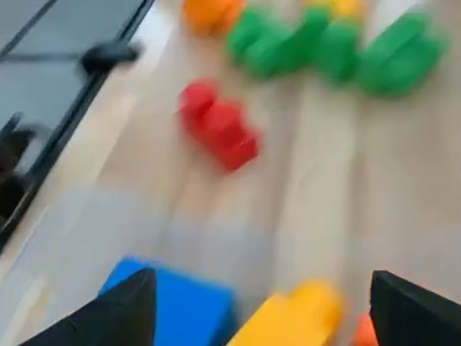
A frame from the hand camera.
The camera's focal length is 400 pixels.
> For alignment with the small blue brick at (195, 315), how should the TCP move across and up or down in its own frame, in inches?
Shift 1.0in to the left and 1.9in down.
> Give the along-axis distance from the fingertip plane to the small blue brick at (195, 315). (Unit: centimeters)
5.6cm.
